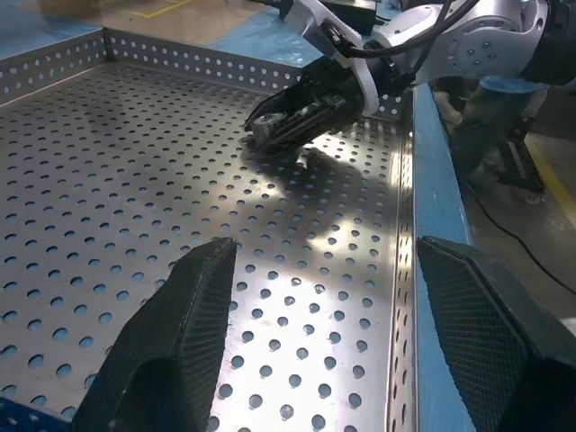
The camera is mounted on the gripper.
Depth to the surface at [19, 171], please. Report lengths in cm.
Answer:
26.6 centimeters
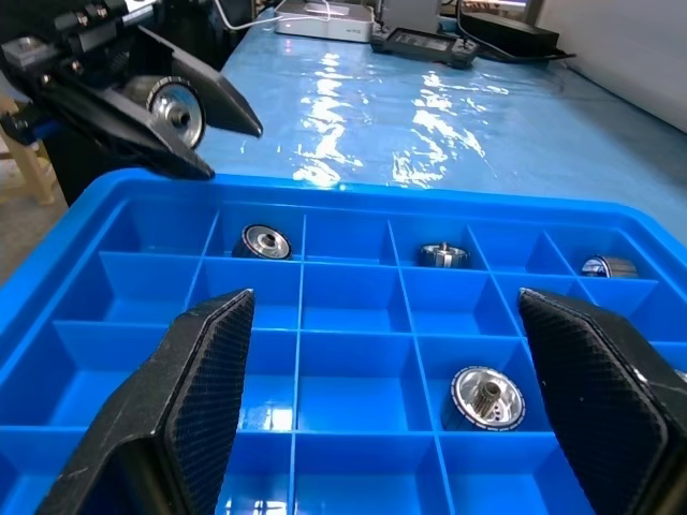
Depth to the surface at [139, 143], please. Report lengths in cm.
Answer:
17.8 centimeters
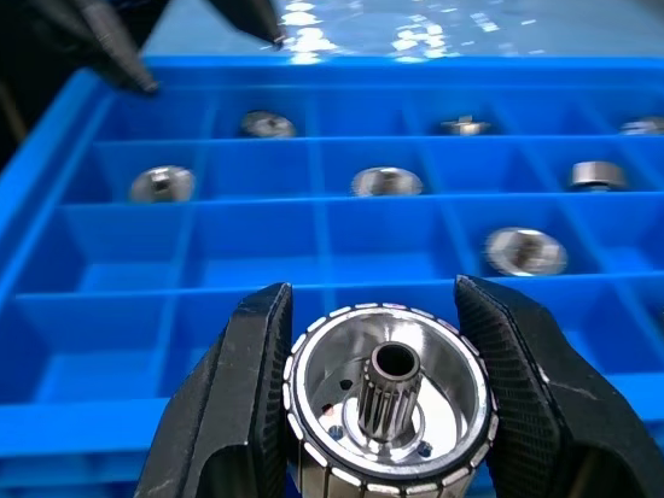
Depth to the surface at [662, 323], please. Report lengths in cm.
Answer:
18.9 centimeters
